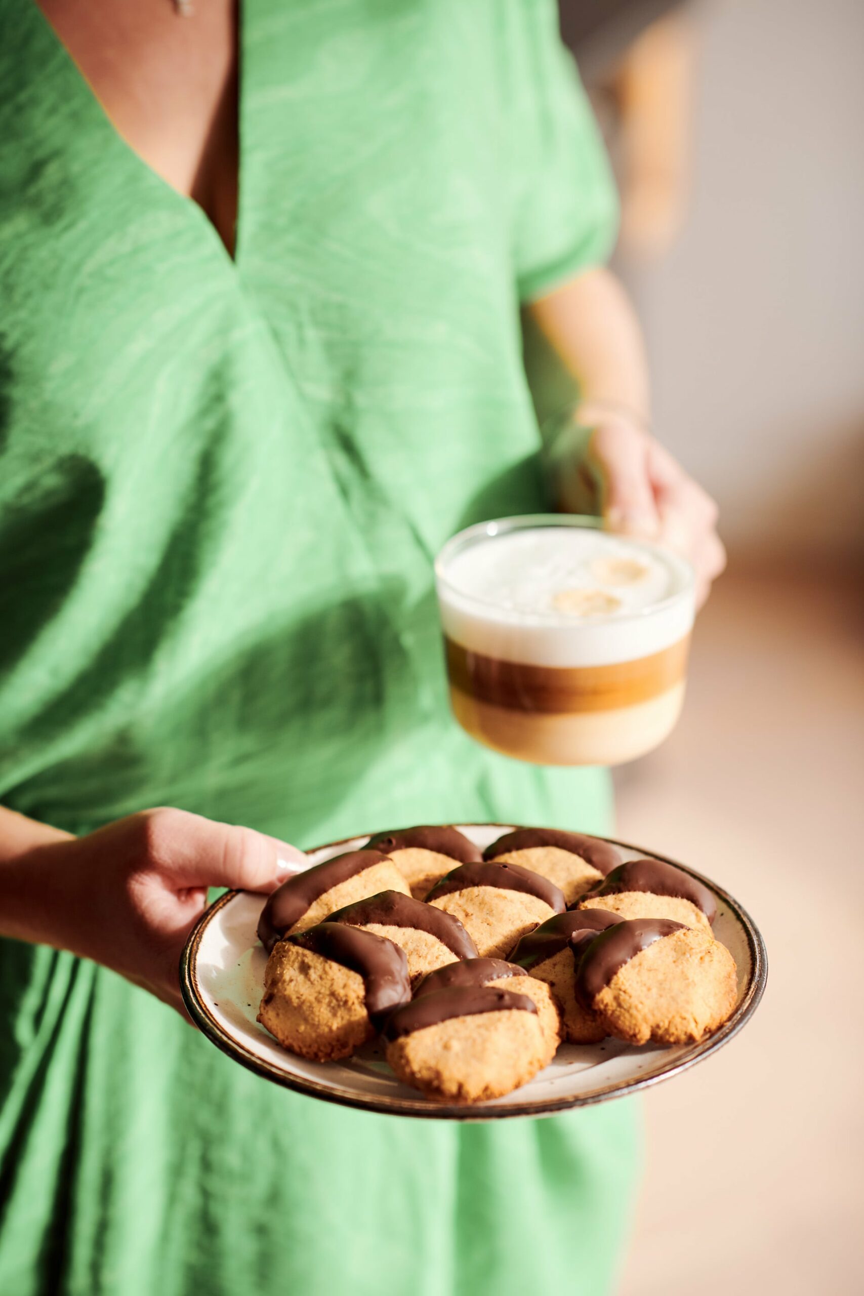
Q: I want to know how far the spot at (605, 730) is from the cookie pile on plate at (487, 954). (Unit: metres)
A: That's roughly 0.160 m.
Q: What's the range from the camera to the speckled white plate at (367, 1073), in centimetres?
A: Around 47.6 cm.
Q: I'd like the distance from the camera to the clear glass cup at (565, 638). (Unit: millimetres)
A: About 618 mm.
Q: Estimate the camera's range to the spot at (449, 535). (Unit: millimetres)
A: Its depth is about 709 mm.
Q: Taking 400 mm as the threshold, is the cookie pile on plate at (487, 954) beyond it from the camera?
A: yes
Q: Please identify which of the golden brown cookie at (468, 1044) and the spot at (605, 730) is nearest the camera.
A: The golden brown cookie at (468, 1044), I think.
